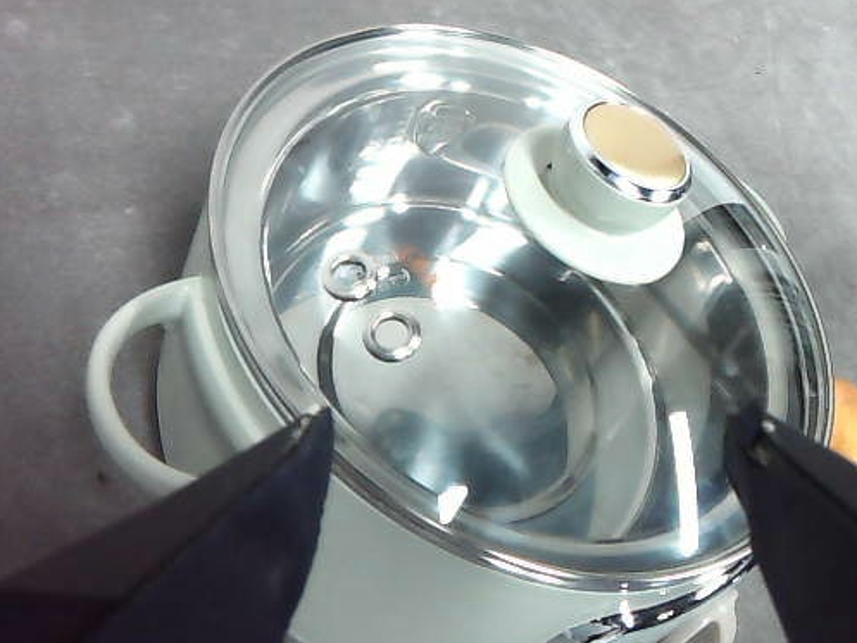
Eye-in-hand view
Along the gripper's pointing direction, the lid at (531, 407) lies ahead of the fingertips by 22 cm.
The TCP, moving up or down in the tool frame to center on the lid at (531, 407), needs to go 12 cm down.
